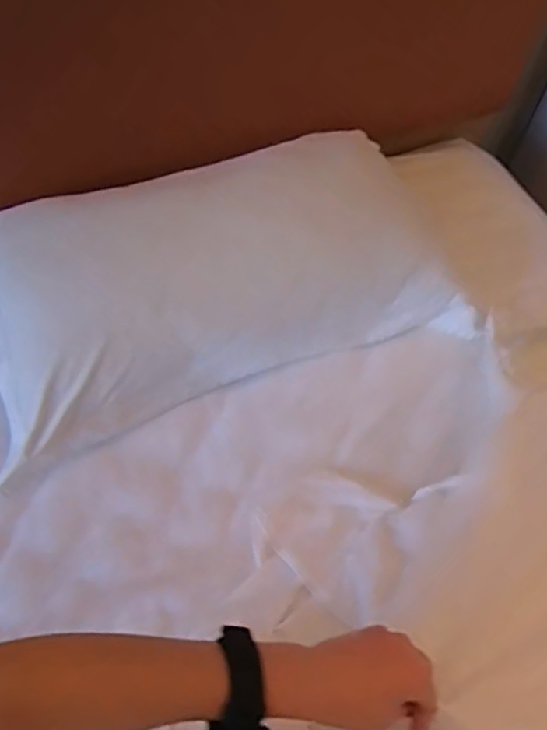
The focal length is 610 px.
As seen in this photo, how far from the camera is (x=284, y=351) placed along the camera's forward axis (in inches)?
36.34

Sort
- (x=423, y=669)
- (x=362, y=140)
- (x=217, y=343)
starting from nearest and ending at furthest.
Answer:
1. (x=423, y=669)
2. (x=217, y=343)
3. (x=362, y=140)

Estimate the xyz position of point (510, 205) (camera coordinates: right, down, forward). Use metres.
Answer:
(0.463, -0.315, 1.214)

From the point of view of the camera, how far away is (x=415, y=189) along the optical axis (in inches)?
44.58

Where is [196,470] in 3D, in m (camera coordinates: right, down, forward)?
(-0.106, 0.144, 0.839)

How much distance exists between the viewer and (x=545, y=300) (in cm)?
102.1

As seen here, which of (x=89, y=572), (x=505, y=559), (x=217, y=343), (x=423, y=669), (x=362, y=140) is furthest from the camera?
(x=362, y=140)

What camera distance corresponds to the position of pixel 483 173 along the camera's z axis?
4.171ft

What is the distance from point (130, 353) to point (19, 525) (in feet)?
0.852

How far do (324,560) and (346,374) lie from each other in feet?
0.936

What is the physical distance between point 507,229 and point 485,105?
15.72 inches

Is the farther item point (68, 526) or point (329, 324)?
point (329, 324)

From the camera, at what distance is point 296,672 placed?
42.4 centimetres

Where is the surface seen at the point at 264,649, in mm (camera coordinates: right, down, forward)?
(-7, 199, 437)

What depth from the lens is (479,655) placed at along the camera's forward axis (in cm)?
53.2

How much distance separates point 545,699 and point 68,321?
68.0 centimetres

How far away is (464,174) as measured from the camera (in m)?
1.238

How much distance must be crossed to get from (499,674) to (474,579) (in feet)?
0.276

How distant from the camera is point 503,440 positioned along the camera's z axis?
70.9cm

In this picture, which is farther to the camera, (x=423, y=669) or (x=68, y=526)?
(x=68, y=526)

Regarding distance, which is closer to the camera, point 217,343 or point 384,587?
point 384,587

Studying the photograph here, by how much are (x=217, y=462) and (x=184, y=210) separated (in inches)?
14.55

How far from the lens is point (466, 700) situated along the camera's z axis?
1.662 feet
